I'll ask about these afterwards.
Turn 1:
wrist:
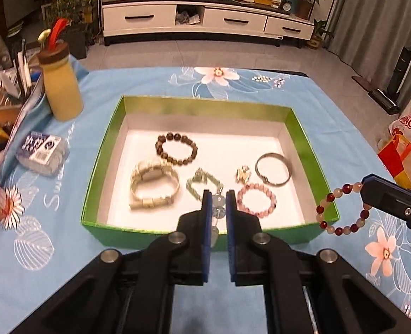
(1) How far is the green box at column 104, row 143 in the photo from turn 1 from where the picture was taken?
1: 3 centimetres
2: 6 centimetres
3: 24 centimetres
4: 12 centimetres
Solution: 3
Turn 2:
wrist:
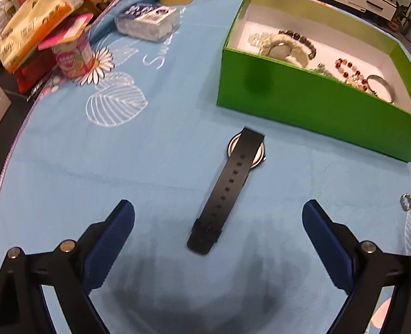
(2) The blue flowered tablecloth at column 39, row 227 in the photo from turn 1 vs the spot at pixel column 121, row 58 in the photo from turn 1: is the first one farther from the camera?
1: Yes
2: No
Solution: 2
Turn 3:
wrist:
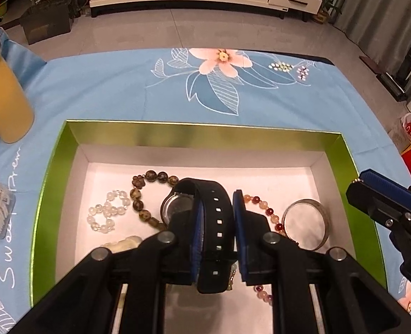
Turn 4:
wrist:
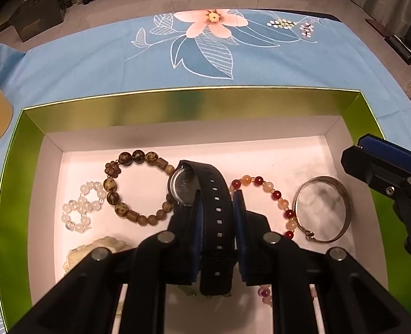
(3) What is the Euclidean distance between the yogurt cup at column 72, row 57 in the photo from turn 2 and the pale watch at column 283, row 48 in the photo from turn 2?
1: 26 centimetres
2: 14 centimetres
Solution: 1
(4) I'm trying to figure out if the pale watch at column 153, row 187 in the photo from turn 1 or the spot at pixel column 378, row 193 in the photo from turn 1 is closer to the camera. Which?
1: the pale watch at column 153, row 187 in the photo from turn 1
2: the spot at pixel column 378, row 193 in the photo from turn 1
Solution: 2
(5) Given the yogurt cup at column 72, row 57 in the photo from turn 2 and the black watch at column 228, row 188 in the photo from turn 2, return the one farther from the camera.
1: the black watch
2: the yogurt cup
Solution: 2
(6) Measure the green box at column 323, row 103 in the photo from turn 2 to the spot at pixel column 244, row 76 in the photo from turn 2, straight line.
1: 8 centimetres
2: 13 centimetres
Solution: 1
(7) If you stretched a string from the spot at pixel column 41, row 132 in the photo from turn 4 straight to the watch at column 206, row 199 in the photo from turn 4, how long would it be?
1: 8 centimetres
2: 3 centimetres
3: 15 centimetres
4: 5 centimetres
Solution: 3
